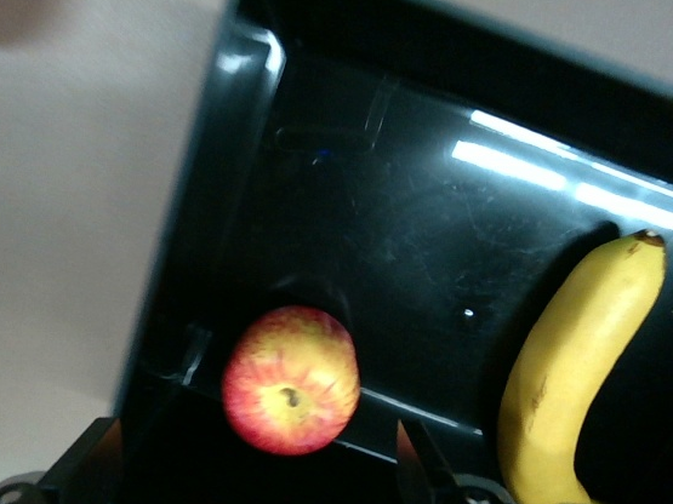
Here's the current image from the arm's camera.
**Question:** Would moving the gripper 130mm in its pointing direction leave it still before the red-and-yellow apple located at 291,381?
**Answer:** No.

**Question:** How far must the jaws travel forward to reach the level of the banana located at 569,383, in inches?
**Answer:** 3.0in.

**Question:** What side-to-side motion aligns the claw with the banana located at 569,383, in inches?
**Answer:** Right 6.1in.

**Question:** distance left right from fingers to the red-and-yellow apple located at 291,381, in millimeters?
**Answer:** Right 12mm.

